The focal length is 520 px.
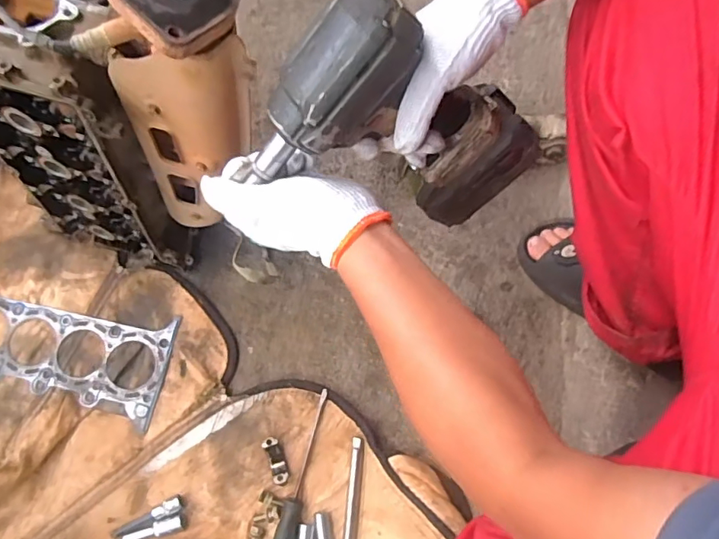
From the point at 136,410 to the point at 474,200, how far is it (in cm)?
51.5

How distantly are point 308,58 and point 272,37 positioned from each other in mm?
617

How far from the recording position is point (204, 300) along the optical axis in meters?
0.74

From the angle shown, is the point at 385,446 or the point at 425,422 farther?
the point at 385,446

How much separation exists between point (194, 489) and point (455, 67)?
0.58 m

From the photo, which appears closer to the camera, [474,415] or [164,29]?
[474,415]

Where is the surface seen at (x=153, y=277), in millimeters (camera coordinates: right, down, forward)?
(-304, 13, 738)

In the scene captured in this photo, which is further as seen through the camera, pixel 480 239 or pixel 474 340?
pixel 480 239

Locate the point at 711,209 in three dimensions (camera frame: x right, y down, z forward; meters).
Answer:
(0.265, -0.043, 0.424)

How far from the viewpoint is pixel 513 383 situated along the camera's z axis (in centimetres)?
36.3

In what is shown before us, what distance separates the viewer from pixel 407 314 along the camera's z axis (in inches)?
14.87

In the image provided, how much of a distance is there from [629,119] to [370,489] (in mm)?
500

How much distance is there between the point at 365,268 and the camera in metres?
0.39

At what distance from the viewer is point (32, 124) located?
51.4 cm

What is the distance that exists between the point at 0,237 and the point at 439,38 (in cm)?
70.2

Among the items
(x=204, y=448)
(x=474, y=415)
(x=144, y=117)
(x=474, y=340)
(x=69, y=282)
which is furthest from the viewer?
(x=69, y=282)

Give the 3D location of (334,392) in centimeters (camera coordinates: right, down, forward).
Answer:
(-3.6, 17.3, 70.7)

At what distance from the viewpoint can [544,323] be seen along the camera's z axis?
769 mm

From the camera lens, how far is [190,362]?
70.0cm

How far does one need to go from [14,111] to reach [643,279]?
667 millimetres

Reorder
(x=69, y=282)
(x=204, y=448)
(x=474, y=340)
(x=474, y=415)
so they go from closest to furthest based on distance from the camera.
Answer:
1. (x=474, y=415)
2. (x=474, y=340)
3. (x=204, y=448)
4. (x=69, y=282)

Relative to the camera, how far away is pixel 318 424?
0.68m

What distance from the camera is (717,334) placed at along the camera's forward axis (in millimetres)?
434
